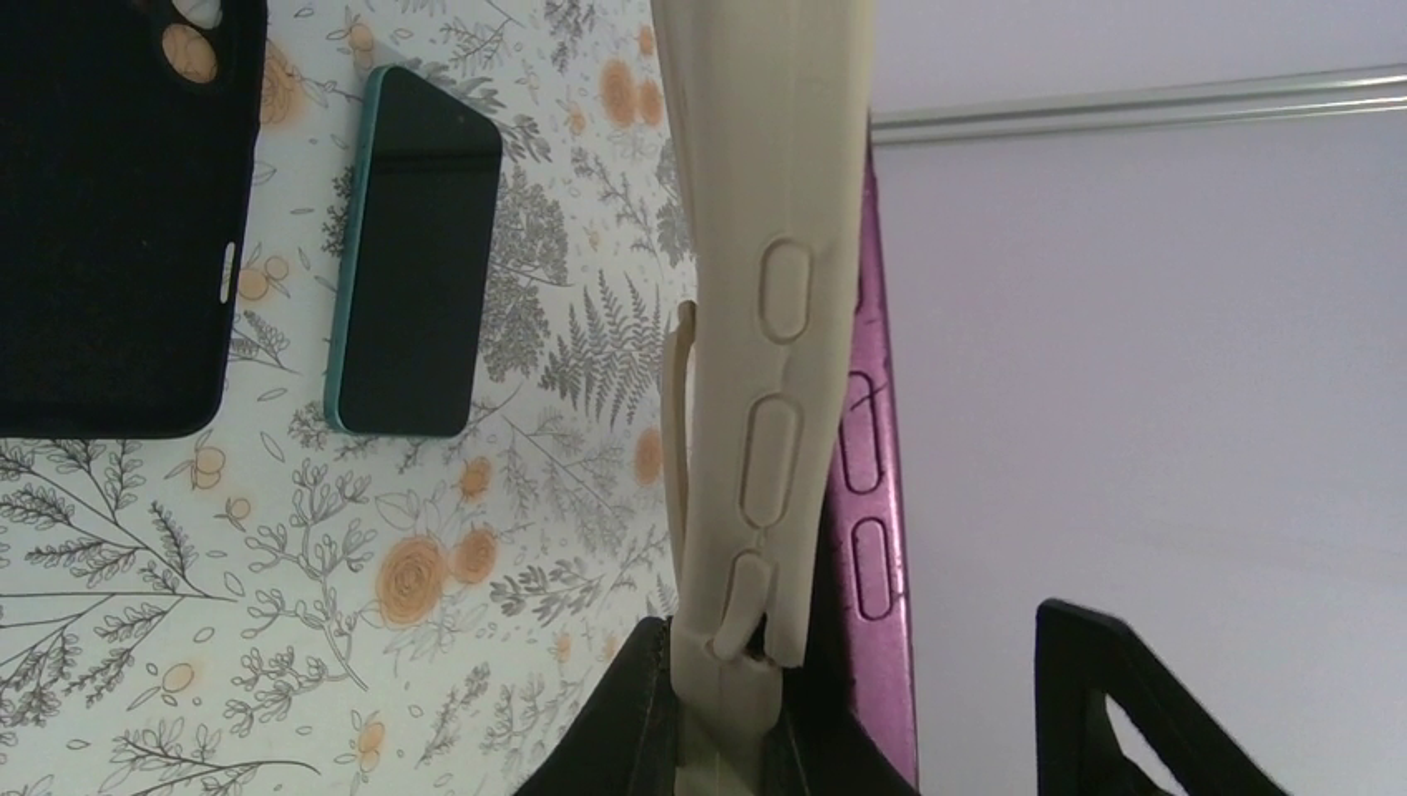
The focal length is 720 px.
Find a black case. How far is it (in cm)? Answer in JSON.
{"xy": [116, 216], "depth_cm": 20.1}
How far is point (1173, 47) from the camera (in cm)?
63.7
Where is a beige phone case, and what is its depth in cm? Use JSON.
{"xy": [764, 332], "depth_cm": 5.6}
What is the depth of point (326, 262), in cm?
26.8
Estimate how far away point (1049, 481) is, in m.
0.726
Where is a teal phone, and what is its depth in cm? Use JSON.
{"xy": [417, 249], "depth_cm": 29.7}
